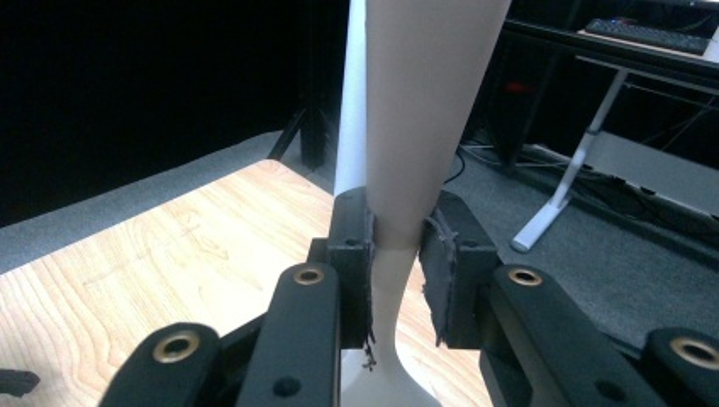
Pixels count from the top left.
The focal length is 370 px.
(1) I need the actual distance from the spot at pixel (117, 207) to the spot at pixel (562, 245), not the on-screen one. Roughly is fine. Say it as you would aloud.
Solution: One hundred seventy-three centimetres.
(2) What margin of depth does the spot at pixel (562, 245) have over the spot at pixel (401, 99)? Roughly is fine. Say it as you would aloud.
Solution: One hundred thirty-eight centimetres.
(3) Estimate the camera's range to the spot at pixel (250, 258). Roughly is fine. Say it as you would aloud.
Solution: Forty-eight centimetres.
(4) Would you say the spot at pixel (117, 207) or the spot at pixel (117, 141) is farther from the camera?
Solution: The spot at pixel (117, 207).
